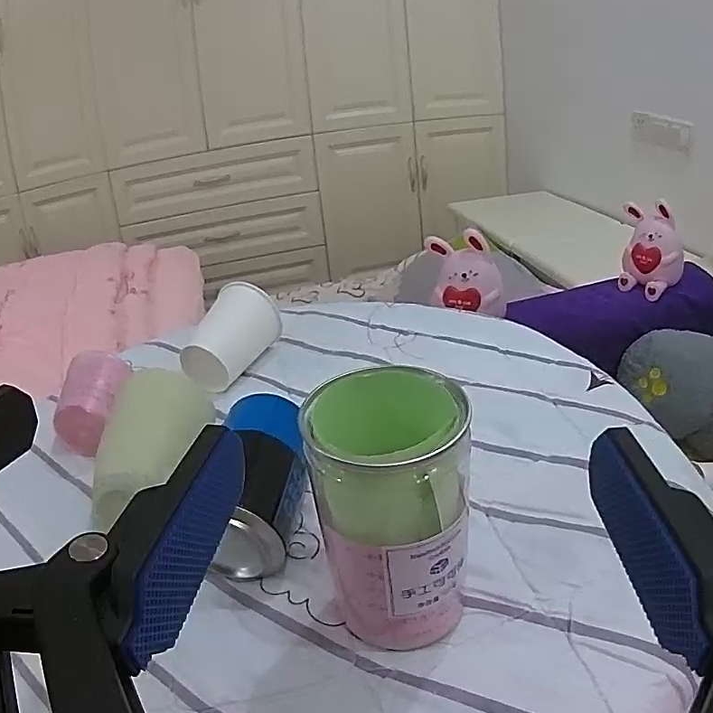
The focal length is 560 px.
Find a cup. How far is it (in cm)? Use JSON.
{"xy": [240, 326], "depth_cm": 48.0}
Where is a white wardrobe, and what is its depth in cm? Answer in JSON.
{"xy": [205, 4], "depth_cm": 173.1}
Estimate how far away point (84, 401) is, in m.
0.376
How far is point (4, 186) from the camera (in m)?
1.702
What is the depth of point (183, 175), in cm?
193.0
